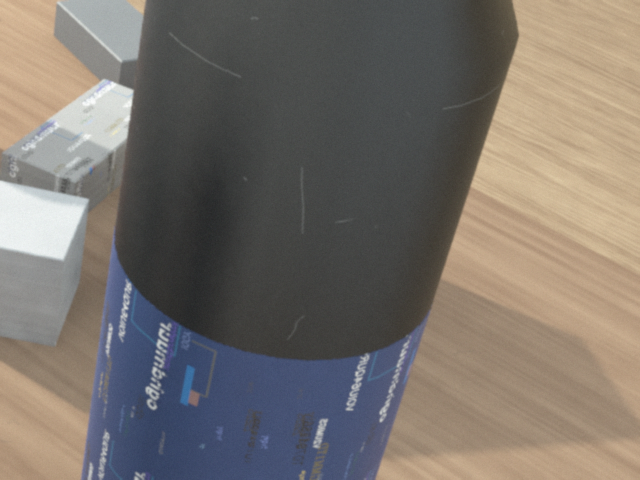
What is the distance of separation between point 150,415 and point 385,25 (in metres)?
0.126

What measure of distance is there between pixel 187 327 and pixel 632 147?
2.504m

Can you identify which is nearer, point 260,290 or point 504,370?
point 260,290

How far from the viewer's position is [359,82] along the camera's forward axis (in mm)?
255

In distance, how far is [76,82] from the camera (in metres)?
0.697

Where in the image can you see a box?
(75, 147)

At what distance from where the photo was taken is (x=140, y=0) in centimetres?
278.4

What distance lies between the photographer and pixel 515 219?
2.210ft

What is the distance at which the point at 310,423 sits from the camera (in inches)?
12.32

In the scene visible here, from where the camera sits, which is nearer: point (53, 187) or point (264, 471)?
point (264, 471)

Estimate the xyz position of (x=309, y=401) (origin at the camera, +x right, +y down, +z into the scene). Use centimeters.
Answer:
(-0.3, 4.0, 30.8)

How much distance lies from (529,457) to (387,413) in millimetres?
203

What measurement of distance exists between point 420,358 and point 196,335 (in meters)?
0.272

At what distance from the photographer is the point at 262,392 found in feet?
0.997

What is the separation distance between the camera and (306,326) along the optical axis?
0.293 metres

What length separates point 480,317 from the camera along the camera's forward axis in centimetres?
59.3

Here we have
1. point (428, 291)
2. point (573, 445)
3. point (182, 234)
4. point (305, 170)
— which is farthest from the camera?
point (573, 445)

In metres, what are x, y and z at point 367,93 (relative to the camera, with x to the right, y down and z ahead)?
(0.010, -0.031, 0.257)
